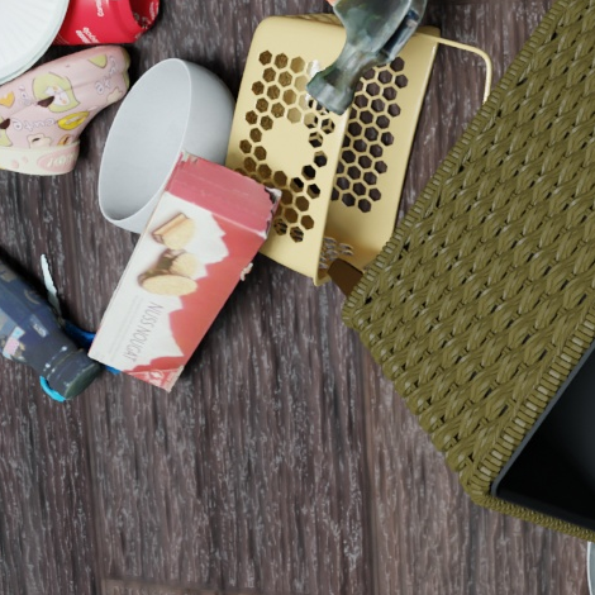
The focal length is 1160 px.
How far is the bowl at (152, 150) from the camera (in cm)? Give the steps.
Opposite edges: (97, 198), (229, 88)
Actual size ≈ 13.0 cm
Apparent size = √((229 − 97)² + (198 − 88)²) = 172 px
Depth = focal length × actual size / apparent size = 1160 × 13.0 / 172 = 87.7 cm
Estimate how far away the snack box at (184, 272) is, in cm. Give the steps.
Opposite edges: (234, 170), (131, 376)
Actual size ≈ 16.8 cm
Apparent size = √((234 − 131)² + (376 − 170)²) = 230 px
Depth = focal length × actual size / apparent size = 1160 × 16.8 / 230 = 84.7 cm
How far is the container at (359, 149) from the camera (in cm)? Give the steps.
Opposite edges: (318, 14), (318, 285)
Actual size ≈ 19.4 cm
Apparent size = 285 − 14 = 271 px
Depth = focal length × actual size / apparent size = 1160 × 19.4 / 271 = 83.0 cm
